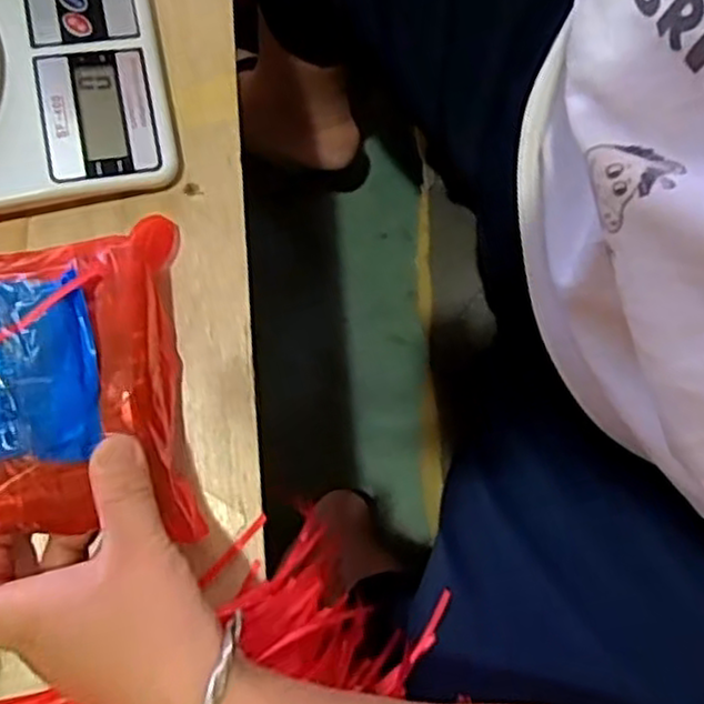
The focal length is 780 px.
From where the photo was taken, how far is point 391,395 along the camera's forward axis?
2.612 feet

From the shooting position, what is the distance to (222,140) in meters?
0.397

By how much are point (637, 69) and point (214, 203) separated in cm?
20.5

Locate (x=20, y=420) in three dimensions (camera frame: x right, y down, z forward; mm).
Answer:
(-132, 27, 300)

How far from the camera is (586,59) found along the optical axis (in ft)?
0.975

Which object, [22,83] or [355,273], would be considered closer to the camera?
[22,83]

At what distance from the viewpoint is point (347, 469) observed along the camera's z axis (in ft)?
2.519

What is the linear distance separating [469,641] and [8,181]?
31.4 cm

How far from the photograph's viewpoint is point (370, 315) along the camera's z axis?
801mm

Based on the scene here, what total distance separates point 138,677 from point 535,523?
232mm

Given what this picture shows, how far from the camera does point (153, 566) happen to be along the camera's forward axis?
0.289 meters

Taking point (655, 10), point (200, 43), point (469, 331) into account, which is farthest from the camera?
point (469, 331)

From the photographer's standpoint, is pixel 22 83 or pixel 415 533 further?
pixel 415 533

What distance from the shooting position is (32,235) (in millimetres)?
386

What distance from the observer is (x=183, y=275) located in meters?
0.386

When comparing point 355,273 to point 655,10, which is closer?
point 655,10

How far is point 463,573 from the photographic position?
423 millimetres

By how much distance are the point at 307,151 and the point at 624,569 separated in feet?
1.569

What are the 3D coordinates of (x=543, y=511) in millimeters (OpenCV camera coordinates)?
(99, 83, 431)

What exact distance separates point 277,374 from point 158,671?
514 millimetres

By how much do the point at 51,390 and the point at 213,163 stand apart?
14.9 centimetres

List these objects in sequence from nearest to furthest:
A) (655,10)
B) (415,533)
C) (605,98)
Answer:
1. (655,10)
2. (605,98)
3. (415,533)

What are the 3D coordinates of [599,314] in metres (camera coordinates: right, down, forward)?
(0.111, -0.018, 0.367)
